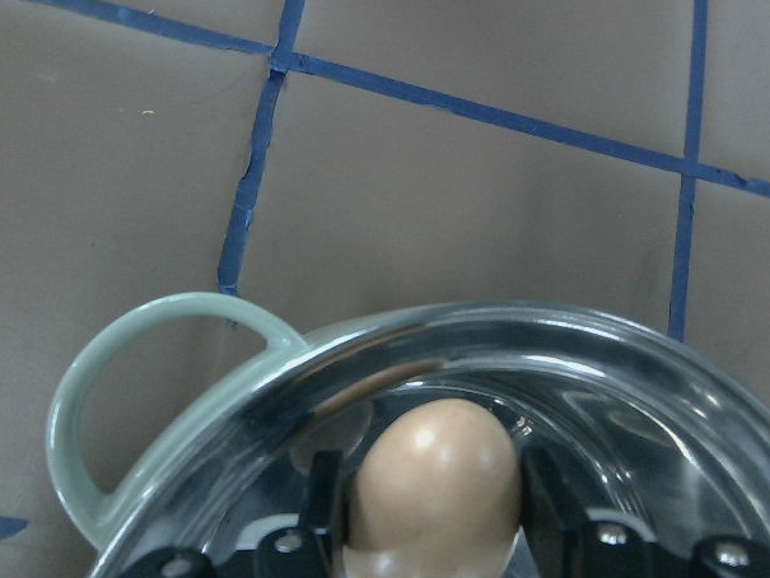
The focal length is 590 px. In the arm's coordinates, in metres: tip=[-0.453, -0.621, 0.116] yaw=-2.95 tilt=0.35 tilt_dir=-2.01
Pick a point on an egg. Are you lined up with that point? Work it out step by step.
Egg: pixel (434, 498)
Where the gripper would land: (430, 485)
Error right in the image: about -0.003 m
Error up in the image: about 0.000 m
Image right, in the arm's axes = (cos(yaw), sin(yaw)) = (cos(-2.95), sin(-2.95)) = (-0.982, -0.190)
Image up, in the arm's axes = (-sin(yaw), cos(yaw)) = (0.190, -0.982)
Move = error right * image right + error up * image up = -0.003 * (-0.982, -0.190) + 0.000 * (0.190, -0.982) = (0.003, 0.001) m
Goal = tip + move = (-0.453, -0.621) + (0.003, 0.001) = (-0.450, -0.620) m
Distance to move = sqrt(0.003^2 + 0.001^2) = 0.003 m
Lined up (within 0.02 m)? 0.003 < 0.02, so yes
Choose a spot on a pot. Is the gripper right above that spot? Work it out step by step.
Pot: pixel (677, 450)
Where the gripper would land: (430, 485)
Error right in the image: about 0.095 m
Error up in the image: about 0.004 m
Image right, in the arm's axes = (cos(yaw), sin(yaw)) = (cos(-2.95), sin(-2.95)) = (-0.982, -0.190)
Image up, in the arm's axes = (-sin(yaw), cos(yaw)) = (0.190, -0.982)
Move = error right * image right + error up * image up = 0.095 * (-0.982, -0.190) + 0.004 * (0.190, -0.982) = (-0.093, -0.022) m
Goal = tip + move = (-0.453, -0.621) + (-0.093, -0.022) = (-0.546, -0.643) m
Distance to move = sqrt((-0.093)^2 + (-0.022)^2) = 0.096 m
Lined up (within 0.02 m)? 0.096 >= 0.02, so no
